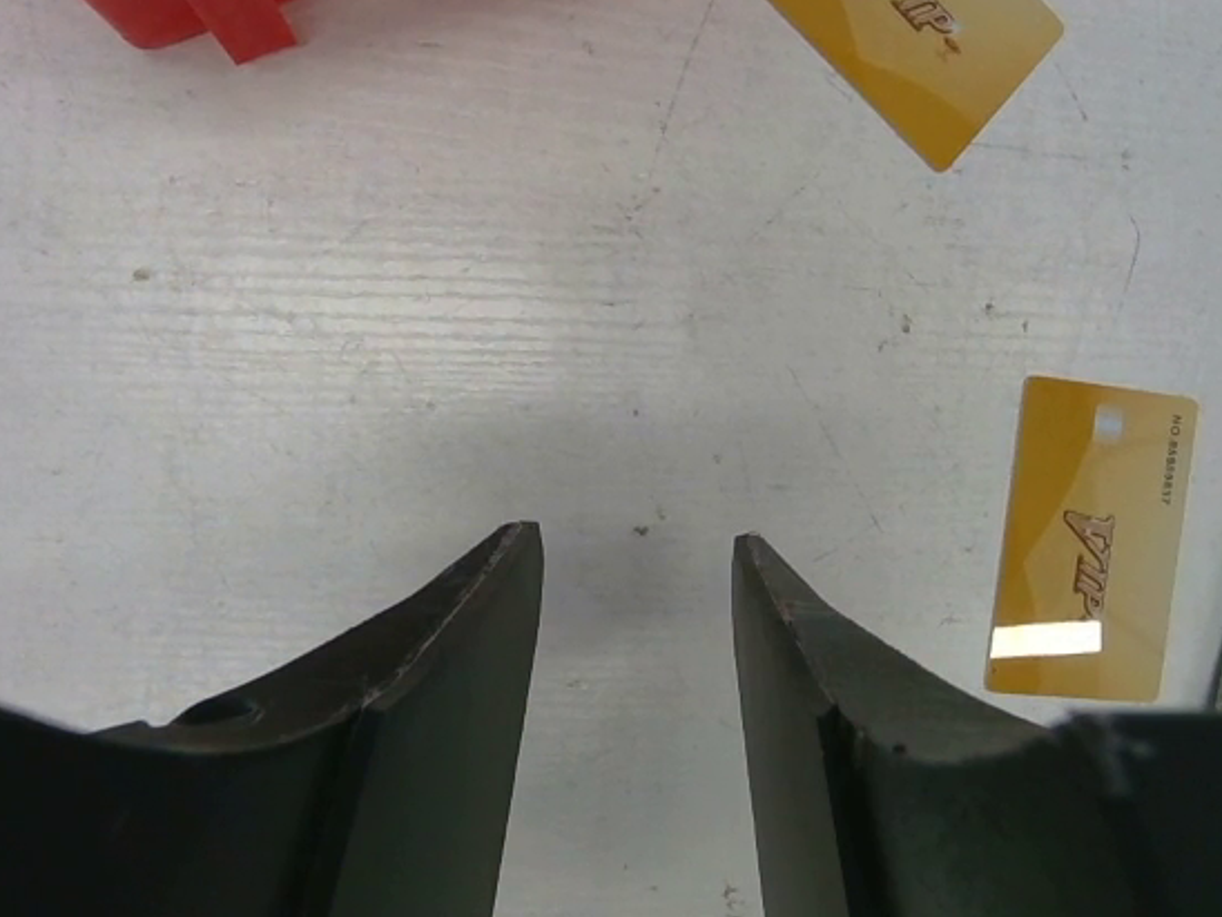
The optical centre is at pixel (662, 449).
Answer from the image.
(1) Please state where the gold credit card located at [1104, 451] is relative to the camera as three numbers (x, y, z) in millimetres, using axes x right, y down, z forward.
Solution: (120, 1, 236)
